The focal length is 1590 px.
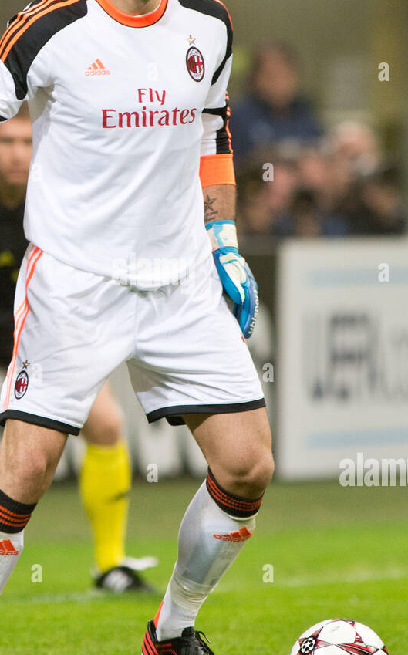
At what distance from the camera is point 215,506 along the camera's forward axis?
4736 millimetres

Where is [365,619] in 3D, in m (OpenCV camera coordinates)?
(0.64, 1.16, 6.34)

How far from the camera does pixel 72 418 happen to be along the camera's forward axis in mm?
4498

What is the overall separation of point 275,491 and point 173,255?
19.5ft

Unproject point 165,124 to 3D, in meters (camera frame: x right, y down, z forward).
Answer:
(-0.11, -0.59, 4.58)

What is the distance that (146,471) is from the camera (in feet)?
33.8

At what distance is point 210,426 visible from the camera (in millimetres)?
4624

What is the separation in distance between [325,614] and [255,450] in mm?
2056

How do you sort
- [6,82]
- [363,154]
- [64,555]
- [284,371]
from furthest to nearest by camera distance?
1. [363,154]
2. [284,371]
3. [64,555]
4. [6,82]

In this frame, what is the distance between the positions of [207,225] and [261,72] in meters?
7.36

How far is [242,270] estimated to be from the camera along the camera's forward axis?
4.92 m

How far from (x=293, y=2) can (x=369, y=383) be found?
5737 millimetres

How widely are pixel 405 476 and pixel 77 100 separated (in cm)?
684

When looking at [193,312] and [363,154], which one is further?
[363,154]

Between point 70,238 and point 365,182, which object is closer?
point 70,238

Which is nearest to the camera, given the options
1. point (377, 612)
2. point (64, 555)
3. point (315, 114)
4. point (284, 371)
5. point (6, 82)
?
point (6, 82)

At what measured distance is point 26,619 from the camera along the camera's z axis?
638 centimetres

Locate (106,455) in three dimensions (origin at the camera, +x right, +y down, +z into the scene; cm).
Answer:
(-43, 56, 699)

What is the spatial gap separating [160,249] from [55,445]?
2.13 ft

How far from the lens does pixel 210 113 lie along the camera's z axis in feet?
16.2

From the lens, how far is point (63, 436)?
4.50 meters

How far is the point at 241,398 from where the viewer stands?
463 cm

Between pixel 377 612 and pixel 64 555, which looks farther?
pixel 64 555
